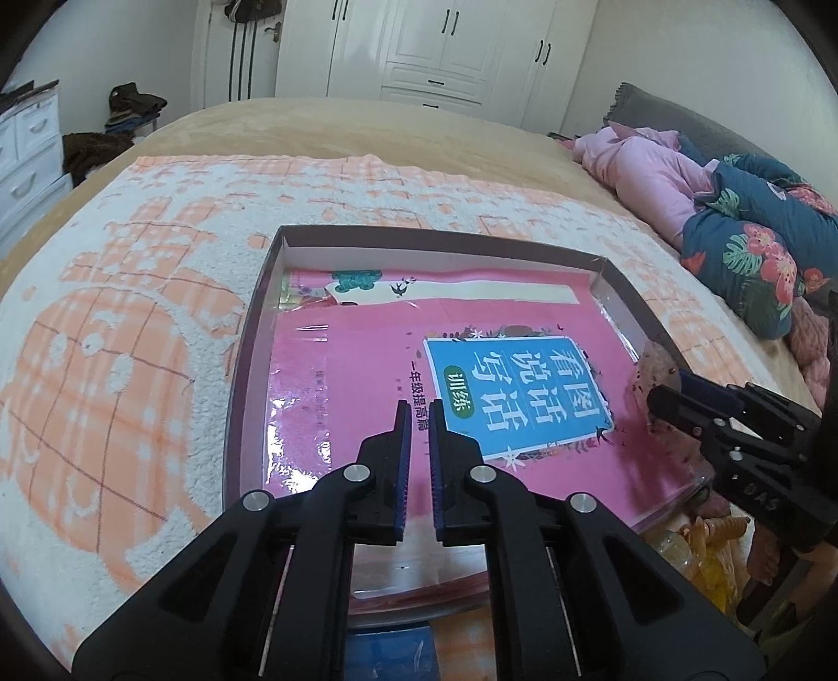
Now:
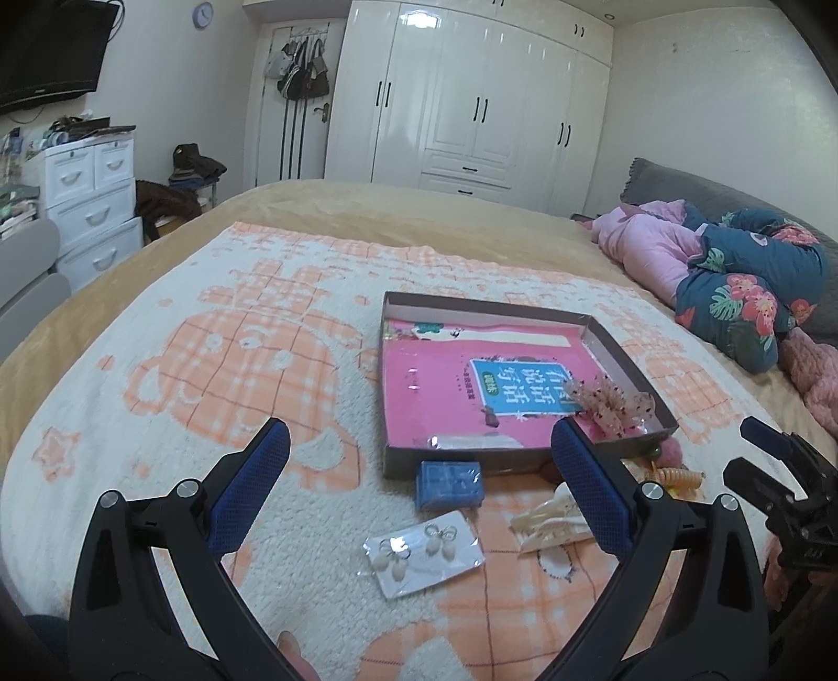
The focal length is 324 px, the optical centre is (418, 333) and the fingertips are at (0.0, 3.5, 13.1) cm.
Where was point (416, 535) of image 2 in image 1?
out of view
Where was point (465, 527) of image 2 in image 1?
out of view
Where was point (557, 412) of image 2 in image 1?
[570, 438]
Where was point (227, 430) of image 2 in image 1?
[61, 513]
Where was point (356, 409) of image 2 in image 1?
[216, 469]
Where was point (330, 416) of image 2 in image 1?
[178, 485]
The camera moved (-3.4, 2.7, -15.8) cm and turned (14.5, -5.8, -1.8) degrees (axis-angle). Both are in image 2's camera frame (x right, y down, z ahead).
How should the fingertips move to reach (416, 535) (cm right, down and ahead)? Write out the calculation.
In image 1: out of view, so can't triangulate
Estimated depth ≈ 16.4 cm
Right of the camera ≈ -0.1 cm
Down from the camera ≈ 11.9 cm
From the fingertips = (right, down, depth) - fingertips = (-0.1, 11.9, 16.4) - (0.0, 3.5, 13.1) = (-0.1, 8.4, 3.3) cm
Between the fingers? no
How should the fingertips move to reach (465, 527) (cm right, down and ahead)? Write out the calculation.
In image 1: out of view, so can't triangulate
Estimated depth ≈ 17.2 cm
Right of the camera ≈ 2.9 cm
Down from the camera ≈ 12.0 cm
From the fingertips = (right, down, depth) - fingertips = (2.9, 12.0, 17.2) - (0.0, 3.5, 13.1) = (2.9, 8.5, 4.1) cm
Between the fingers? no
